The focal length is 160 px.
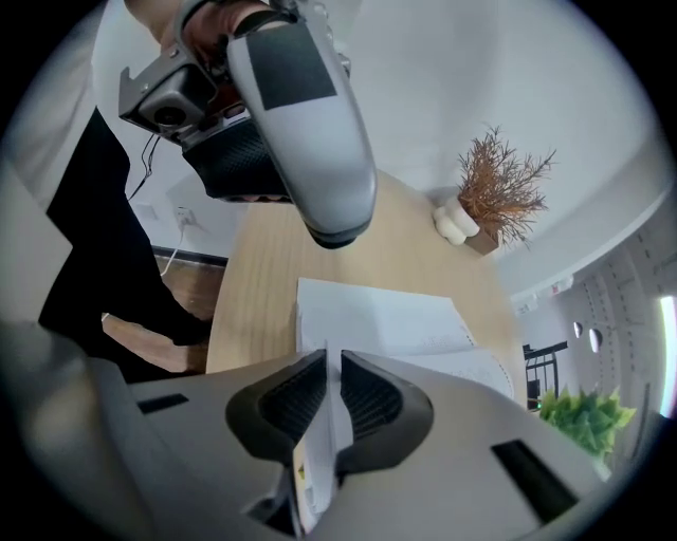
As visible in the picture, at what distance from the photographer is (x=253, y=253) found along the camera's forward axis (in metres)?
0.140

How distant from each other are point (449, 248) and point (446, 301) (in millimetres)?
173

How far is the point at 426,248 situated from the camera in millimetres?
282

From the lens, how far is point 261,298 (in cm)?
12.5

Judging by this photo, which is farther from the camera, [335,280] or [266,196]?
[335,280]

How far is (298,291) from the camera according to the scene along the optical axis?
14.0 centimetres

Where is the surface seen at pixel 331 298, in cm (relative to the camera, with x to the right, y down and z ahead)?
(-0.5, 2.4, 14.9)

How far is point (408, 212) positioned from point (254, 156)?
0.330 m

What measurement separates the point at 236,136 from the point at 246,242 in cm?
9.5

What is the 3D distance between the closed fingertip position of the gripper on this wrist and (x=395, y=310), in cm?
10.1

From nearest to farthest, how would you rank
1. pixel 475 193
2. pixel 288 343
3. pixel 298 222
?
pixel 288 343
pixel 298 222
pixel 475 193

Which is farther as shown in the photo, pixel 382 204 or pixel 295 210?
pixel 382 204

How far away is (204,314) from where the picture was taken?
64.9cm

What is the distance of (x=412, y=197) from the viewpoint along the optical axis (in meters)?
0.380

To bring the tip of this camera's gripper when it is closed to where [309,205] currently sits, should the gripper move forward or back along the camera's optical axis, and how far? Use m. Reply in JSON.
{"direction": "back", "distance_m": 0.064}

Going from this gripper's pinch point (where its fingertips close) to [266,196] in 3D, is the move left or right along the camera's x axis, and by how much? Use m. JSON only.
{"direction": "left", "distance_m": 0.035}

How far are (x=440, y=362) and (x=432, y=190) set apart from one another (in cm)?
51.0

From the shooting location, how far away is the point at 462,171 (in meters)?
0.366

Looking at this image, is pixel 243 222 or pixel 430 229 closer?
pixel 243 222

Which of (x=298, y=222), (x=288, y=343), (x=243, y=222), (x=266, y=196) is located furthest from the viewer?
(x=298, y=222)

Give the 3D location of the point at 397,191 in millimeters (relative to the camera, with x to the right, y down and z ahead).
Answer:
(148, -199, 351)

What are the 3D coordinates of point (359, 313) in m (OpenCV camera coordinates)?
(0.022, 0.039, 0.152)

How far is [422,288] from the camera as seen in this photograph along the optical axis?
8.66 inches

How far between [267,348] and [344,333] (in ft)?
0.213

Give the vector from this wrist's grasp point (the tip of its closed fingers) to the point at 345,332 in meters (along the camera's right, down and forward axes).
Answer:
(0.015, -0.001, 0.029)

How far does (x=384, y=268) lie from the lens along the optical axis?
20.3 cm

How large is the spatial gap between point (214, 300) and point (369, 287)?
2.788 ft
